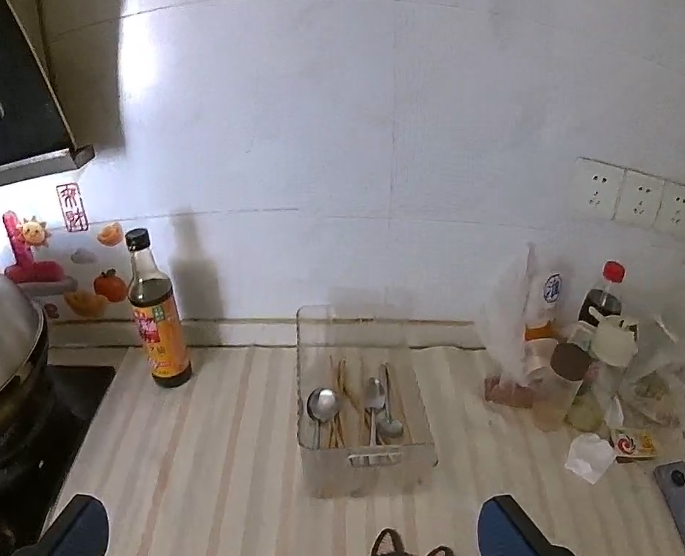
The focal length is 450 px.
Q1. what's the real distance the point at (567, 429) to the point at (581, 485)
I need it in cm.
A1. 9.8

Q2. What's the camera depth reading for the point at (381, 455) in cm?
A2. 42.0

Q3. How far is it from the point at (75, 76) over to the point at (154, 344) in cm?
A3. 38.5

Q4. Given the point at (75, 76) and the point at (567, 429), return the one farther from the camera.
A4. point at (567, 429)

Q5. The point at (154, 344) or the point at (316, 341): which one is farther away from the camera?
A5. point at (316, 341)

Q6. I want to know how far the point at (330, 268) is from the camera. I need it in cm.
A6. 64.5

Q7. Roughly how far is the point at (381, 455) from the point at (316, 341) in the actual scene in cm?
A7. 29.7

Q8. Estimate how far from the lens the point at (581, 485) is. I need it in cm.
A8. 48.2

